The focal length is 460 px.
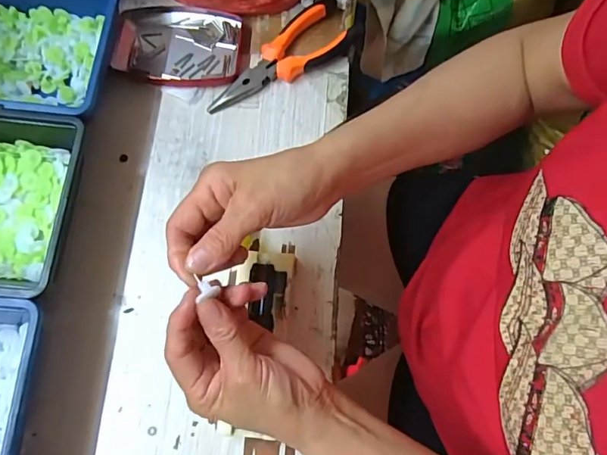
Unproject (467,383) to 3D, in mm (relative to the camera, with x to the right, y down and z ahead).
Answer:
(124, 118, 355)

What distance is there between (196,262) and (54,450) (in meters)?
0.22

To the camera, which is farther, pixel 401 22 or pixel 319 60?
pixel 401 22

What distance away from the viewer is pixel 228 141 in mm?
424

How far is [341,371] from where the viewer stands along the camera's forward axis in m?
0.86

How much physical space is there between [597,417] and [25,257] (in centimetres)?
40.0

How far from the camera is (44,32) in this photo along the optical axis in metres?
0.44

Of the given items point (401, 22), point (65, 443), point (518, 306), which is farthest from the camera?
point (401, 22)

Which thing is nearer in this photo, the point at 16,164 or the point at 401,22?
the point at 16,164

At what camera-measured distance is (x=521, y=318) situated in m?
0.28

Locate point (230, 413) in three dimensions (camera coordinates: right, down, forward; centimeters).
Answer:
(-4.4, 11.1, 27.8)

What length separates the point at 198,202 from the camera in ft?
0.90

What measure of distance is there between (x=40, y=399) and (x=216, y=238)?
22.6 cm

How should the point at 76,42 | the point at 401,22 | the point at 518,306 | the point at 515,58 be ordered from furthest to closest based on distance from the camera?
the point at 401,22 → the point at 76,42 → the point at 515,58 → the point at 518,306

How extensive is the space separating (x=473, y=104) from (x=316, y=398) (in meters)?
0.23

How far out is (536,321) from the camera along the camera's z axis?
0.27m

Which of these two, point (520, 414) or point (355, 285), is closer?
point (520, 414)

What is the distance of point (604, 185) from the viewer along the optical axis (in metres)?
0.24

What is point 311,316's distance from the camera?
385 millimetres

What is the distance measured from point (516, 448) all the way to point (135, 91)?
0.41m

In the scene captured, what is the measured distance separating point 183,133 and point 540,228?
31.2 cm

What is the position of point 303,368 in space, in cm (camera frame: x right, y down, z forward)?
(0.0, 9.1, 30.3)

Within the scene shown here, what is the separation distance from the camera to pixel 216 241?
0.27 m
